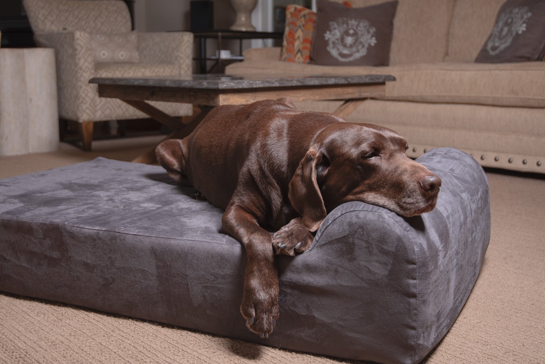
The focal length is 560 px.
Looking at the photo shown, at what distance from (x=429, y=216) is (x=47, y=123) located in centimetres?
339

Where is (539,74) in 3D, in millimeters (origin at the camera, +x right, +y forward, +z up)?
(1400, 2915, 564)

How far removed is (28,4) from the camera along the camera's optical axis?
4.36 metres

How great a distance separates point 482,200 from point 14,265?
134cm

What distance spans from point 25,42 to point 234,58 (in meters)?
1.92

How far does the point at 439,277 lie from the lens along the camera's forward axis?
1.19 m

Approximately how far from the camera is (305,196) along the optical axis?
121 centimetres

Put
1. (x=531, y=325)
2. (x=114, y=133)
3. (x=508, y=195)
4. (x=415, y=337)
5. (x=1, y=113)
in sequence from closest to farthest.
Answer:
(x=415, y=337)
(x=531, y=325)
(x=508, y=195)
(x=1, y=113)
(x=114, y=133)

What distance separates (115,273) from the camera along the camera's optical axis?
4.68 ft

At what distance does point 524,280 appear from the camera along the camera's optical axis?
1694mm

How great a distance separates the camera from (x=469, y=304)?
153cm

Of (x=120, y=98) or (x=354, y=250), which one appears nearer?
(x=354, y=250)

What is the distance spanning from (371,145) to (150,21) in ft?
22.6

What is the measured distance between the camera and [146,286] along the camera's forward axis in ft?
4.58

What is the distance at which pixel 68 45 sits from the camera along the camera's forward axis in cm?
385

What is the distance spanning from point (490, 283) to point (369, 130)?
756 millimetres

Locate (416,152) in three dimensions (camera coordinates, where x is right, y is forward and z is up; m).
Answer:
(0.90, 3.47, 0.18)

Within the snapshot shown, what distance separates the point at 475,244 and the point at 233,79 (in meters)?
1.44

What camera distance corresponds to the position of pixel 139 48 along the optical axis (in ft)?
15.5

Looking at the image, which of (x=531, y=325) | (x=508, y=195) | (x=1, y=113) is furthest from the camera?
(x=1, y=113)

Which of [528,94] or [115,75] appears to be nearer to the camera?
[528,94]

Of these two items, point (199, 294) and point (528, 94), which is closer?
point (199, 294)

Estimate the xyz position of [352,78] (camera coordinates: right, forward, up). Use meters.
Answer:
(0.41, 2.87, 0.53)
